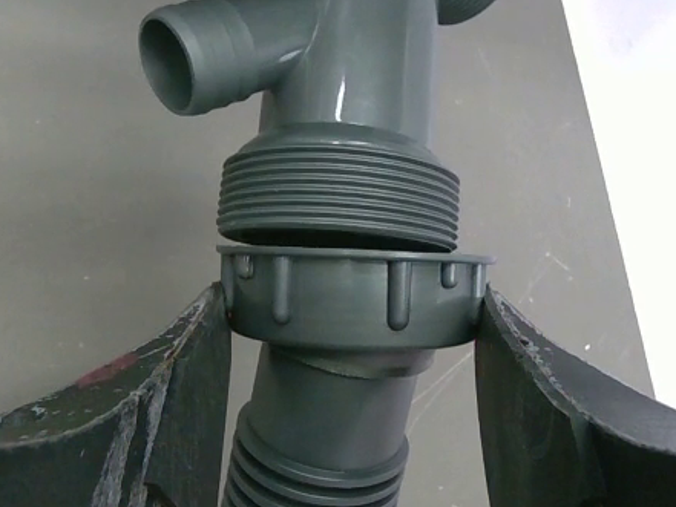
> Could you work out the distance between the spot at pixel column 177, row 218 and the spot at pixel column 11, row 138?
A: 35.2 cm B: 3.6 cm C: 16.4 cm D: 7.7 cm
D
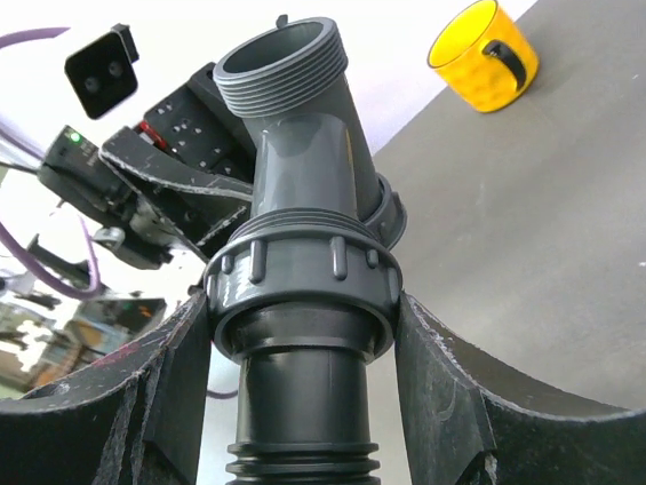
> Could you work out the distance between the spot at pixel column 408, row 195 and the spot at pixel column 543, row 308?
A: 53.2 cm B: 111.9 cm C: 235.3 cm D: 25.3 cm
D
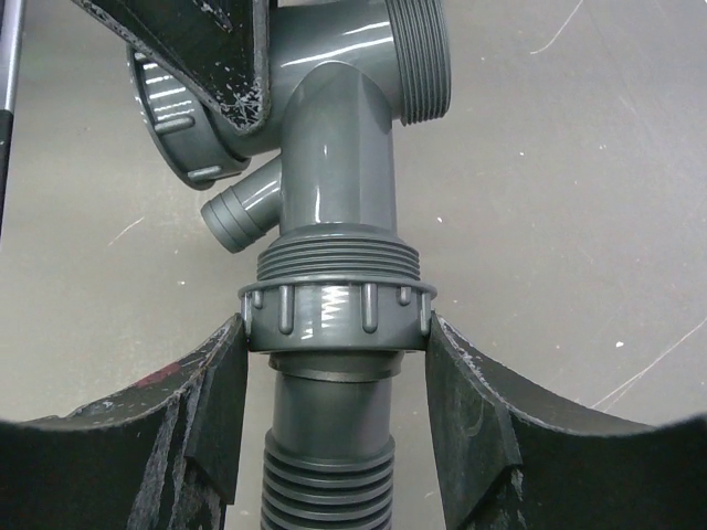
> Could you work out the distance between the spot at pixel column 63, row 125 and the spot at pixel column 667, row 190?
A: 69.0 cm B: 49.0 cm C: 34.8 cm
B
